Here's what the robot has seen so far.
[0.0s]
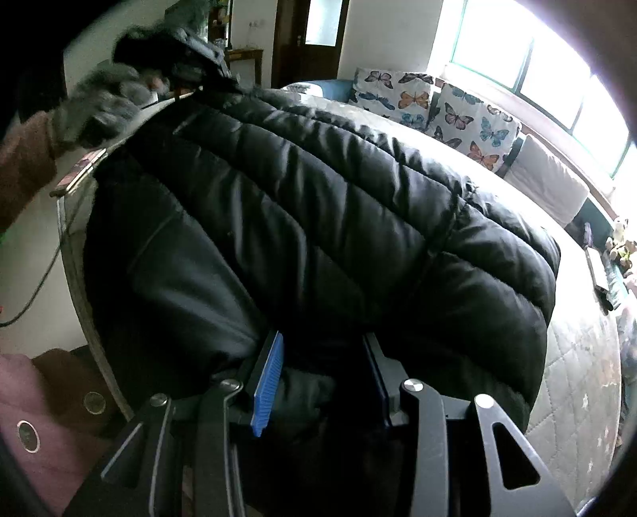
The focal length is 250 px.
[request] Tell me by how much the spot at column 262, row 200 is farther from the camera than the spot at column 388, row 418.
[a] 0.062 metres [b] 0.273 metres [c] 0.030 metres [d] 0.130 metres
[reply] [a] 0.062 metres
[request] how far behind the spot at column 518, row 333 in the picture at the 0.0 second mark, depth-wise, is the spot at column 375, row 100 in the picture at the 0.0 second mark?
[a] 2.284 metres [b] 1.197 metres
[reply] [b] 1.197 metres
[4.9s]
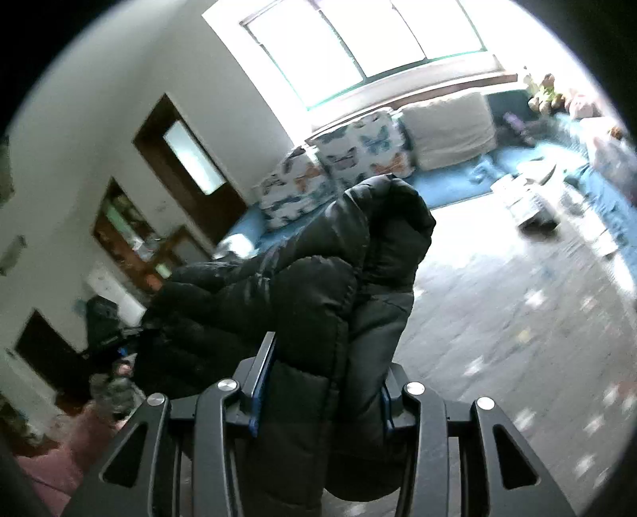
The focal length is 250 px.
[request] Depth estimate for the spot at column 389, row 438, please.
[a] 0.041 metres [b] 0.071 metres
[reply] [b] 0.071 metres
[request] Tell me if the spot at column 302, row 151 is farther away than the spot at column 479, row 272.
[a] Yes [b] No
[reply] [a] Yes
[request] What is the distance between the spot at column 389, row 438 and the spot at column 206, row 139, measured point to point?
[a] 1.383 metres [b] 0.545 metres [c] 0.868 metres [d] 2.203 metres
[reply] [d] 2.203 metres
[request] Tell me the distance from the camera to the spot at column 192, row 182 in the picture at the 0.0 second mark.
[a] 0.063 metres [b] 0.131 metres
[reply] [b] 0.131 metres
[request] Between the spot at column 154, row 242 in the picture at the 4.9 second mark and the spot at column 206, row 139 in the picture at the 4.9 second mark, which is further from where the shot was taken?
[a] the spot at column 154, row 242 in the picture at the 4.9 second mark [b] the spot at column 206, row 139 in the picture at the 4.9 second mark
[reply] [a] the spot at column 154, row 242 in the picture at the 4.9 second mark
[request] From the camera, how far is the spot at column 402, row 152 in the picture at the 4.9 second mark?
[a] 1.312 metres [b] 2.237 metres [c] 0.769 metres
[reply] [a] 1.312 metres
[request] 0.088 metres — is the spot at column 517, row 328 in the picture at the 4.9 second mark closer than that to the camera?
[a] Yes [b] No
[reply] [b] No
